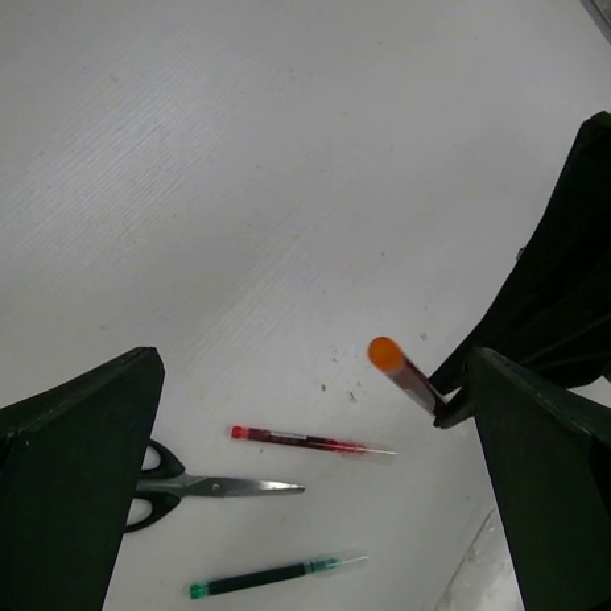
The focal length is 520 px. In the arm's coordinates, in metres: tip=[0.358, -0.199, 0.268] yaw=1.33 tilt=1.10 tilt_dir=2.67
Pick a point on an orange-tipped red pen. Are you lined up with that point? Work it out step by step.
Orange-tipped red pen: pixel (387, 356)
Where the gripper would land if lowered vertically: (182, 374)
Gap right in the image ≈ 0.021 m
Gap up in the image ≈ 0.001 m
Image right, in the arm's axes = (cos(yaw), sin(yaw)) = (cos(1.33), sin(1.33)) = (0.238, 0.971)
Image up, in the arm's axes = (-sin(yaw), cos(yaw)) = (-0.971, 0.238)
Move = gap right * image right + gap up * image up = 0.021 * (0.238, 0.971) + 0.001 * (-0.971, 0.238) = (0.004, 0.021) m
New position = tip + move = (0.358, -0.199) + (0.004, 0.021) = (0.362, -0.178) m
Distance to move = sqrt(0.004^2 + 0.021^2) = 0.021 m
Lined up (within 0.02 m)? 0.021 >= 0.02, so no
